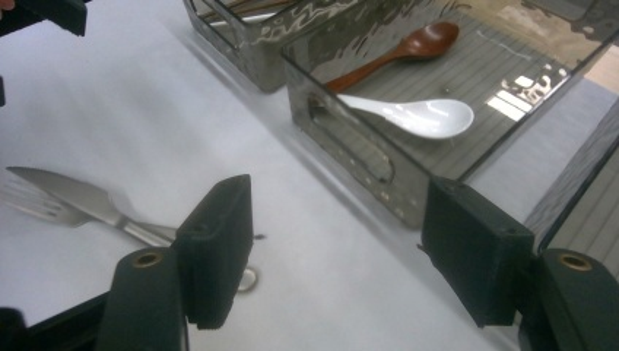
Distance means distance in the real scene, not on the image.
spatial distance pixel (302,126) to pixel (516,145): 18.2 cm
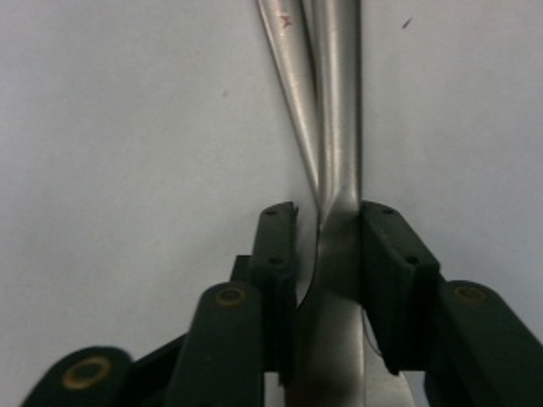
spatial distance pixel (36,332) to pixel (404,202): 11.1 cm
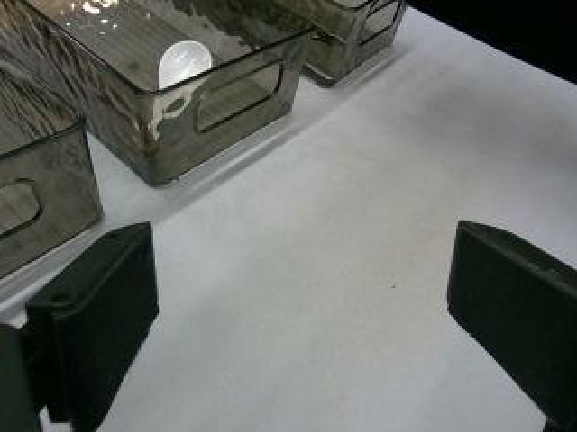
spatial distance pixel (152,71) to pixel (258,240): 19.7 cm
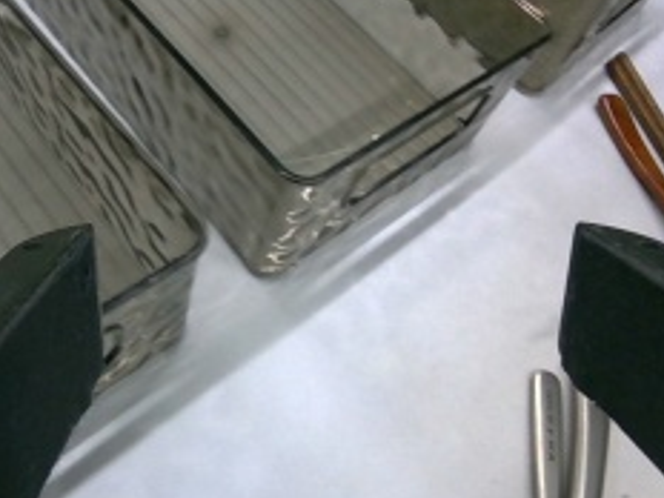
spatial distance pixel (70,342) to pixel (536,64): 32.6 cm
